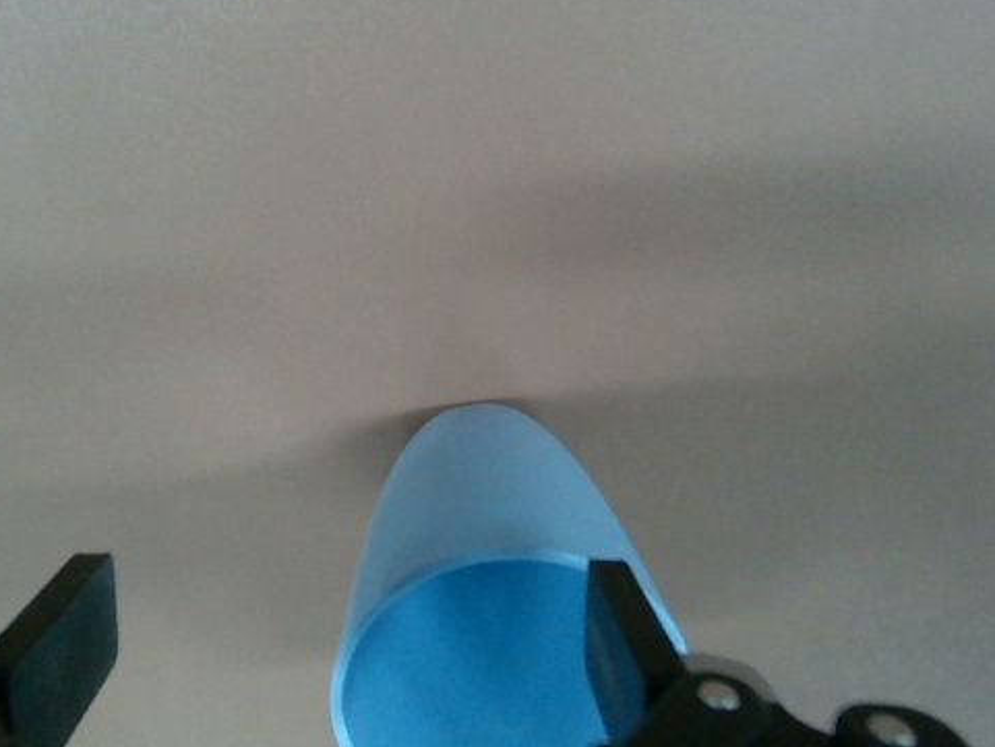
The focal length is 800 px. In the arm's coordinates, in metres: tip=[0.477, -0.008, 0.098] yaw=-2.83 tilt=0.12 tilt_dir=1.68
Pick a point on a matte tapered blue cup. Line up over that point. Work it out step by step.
Matte tapered blue cup: at (458, 681)
Going straight down, the gripper lands at: (381, 397)
Gap right in the picture ≈ 0.023 m
Gap up in the picture ≈ -0.059 m
Picture right, in the arm's axes = (cos(yaw), sin(yaw)) = (cos(-2.83), sin(-2.83)) = (-0.952, -0.307)
Picture up, in the arm's axes = (-sin(yaw), cos(yaw)) = (0.307, -0.952)
Move = gap right · picture right + gap up · picture up = 0.023 · (-0.952, -0.307) + (-0.059) · (0.307, -0.952) = (-0.040, 0.049) m
Target = tip + move = (0.477, -0.008) + (-0.040, 0.049) = (0.437, 0.041) m
Distance to move = √((-0.040)² + 0.049²) = 0.063 m
Lined up before the move (within 0.02 m)? 0.063 ≥ 0.02, so no
